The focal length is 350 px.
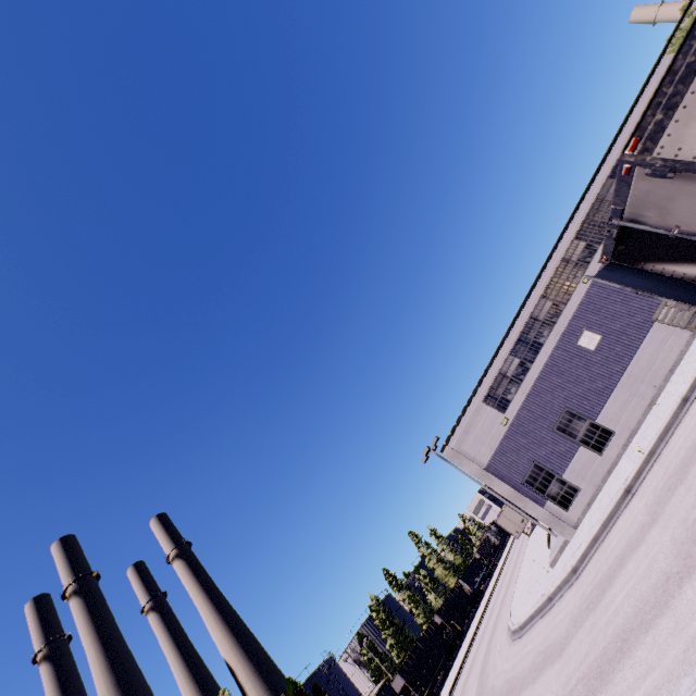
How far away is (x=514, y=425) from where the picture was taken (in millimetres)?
20656

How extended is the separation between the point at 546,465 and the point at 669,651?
1396cm

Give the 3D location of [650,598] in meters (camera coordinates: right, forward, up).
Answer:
(7.14, 8.20, -5.91)

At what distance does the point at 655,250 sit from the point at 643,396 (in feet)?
56.5

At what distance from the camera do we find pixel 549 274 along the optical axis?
2106 cm

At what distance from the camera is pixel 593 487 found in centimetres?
1828

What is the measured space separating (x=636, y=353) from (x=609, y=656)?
14979mm

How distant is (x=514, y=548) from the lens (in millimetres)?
54250

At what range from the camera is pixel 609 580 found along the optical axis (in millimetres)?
11203

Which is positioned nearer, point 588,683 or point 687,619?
point 687,619

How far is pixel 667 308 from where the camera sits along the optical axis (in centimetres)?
1788

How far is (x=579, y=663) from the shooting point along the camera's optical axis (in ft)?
32.4

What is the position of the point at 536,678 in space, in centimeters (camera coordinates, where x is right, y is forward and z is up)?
(680, 1254, -1189)

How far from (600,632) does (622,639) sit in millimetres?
1677

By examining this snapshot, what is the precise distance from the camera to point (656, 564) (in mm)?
8867

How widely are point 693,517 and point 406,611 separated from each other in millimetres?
77985

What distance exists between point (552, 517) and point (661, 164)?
2091 centimetres

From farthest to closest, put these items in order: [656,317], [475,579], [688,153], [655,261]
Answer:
[475,579], [656,317], [655,261], [688,153]

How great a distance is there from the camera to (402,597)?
77125 mm

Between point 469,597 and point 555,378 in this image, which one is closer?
point 555,378

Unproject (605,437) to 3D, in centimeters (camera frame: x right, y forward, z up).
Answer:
(1367, 1850, -477)

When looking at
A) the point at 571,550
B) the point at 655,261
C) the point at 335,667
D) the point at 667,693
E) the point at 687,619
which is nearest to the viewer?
the point at 655,261

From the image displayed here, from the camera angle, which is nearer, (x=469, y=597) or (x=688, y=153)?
(x=688, y=153)
